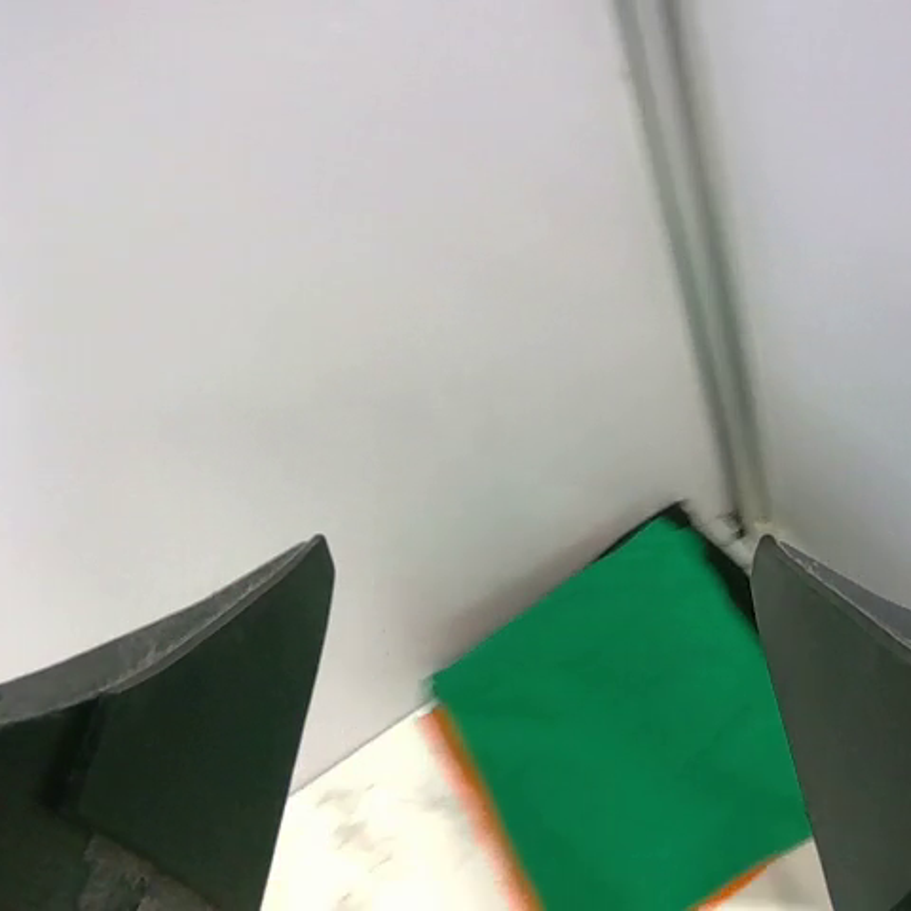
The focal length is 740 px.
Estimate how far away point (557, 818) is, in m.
0.454
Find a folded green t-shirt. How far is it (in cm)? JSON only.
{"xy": [631, 731], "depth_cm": 47.7}
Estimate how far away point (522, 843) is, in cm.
44.9
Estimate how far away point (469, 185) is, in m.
0.365
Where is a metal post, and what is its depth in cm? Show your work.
Position in the image: (697, 285)
Edges: (676, 269), (726, 258)
Size in the image = √((726 - 676)² + (269 - 258)²) = 51 px
True size ≈ 3.0 cm
Distance = focal length × true size / size in the image = 740 × 3.0 / 51 = 43.5 cm
